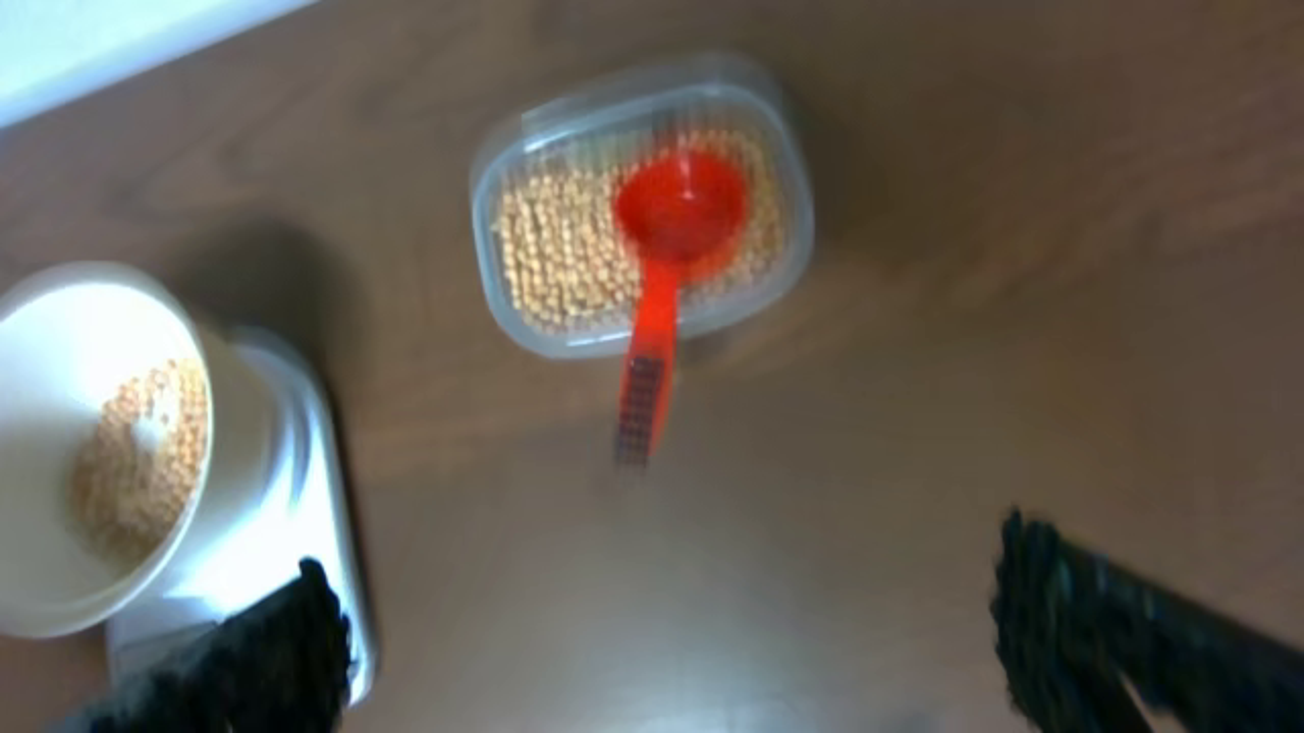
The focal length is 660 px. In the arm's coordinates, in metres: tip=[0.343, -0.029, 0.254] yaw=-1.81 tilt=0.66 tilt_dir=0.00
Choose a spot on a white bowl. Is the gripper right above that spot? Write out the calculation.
White bowl: pixel (96, 326)
Going straight down, the gripper lands at: (737, 534)
Offset right in the picture ≈ -0.336 m
Offset up in the picture ≈ 0.106 m
Picture right, in the arm's axes = (cos(yaw), sin(yaw)) = (cos(-1.81), sin(-1.81)) = (-0.237, -0.972)
Picture up, in the arm's axes = (-sin(yaw), cos(yaw)) = (0.972, -0.237)
Move = offset right * picture right + offset up * picture up = -0.336 * (-0.237, -0.972) + 0.106 * (0.972, -0.237) = (0.183, 0.301) m
New position = tip + move = (0.343, -0.029) + (0.183, 0.301) = (0.526, 0.272) m
Distance to move = sqrt(0.183^2 + 0.301^2) = 0.352 m
Lined up (within 0.02 m)? 0.352 >= 0.02, so no
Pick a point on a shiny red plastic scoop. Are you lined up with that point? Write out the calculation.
Shiny red plastic scoop: pixel (681, 200)
Going straight down, the gripper lands at: (737, 534)
Offset right in the picture ≈ -0.021 m
Offset up in the picture ≈ 0.167 m
Picture right, in the arm's axes = (cos(yaw), sin(yaw)) = (cos(-1.81), sin(-1.81)) = (-0.237, -0.972)
Picture up, in the arm's axes = (-sin(yaw), cos(yaw)) = (0.972, -0.237)
Move = offset right * picture right + offset up * picture up = -0.021 * (-0.237, -0.972) + 0.167 * (0.972, -0.237) = (0.167, -0.019) m
New position = tip + move = (0.343, -0.029) + (0.167, -0.019) = (0.510, -0.048) m
Distance to move = sqrt(0.167^2 + (-0.019)^2) = 0.168 m
Lined up (within 0.02 m)? 0.168 >= 0.02, so no
